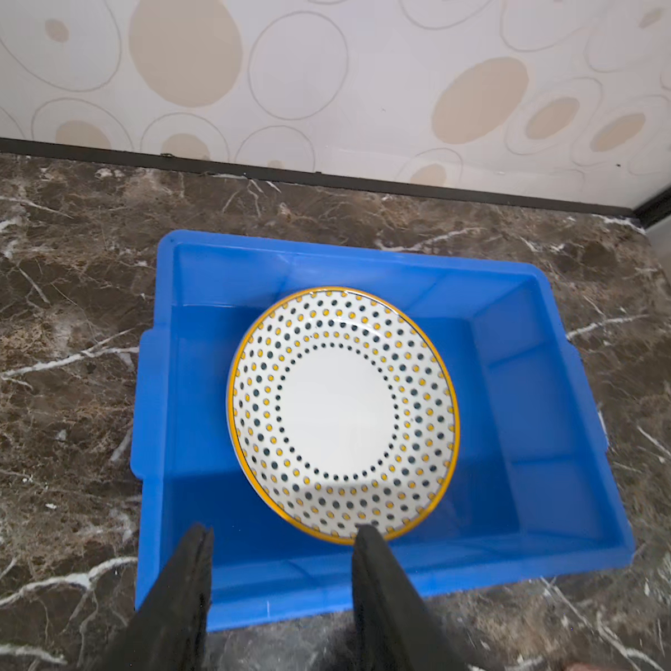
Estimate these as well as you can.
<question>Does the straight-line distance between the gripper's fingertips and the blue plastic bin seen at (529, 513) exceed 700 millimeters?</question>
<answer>No</answer>
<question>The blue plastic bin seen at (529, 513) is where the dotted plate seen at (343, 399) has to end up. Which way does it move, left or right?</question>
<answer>right</answer>
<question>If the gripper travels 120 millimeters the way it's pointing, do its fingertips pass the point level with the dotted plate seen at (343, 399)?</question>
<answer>No</answer>
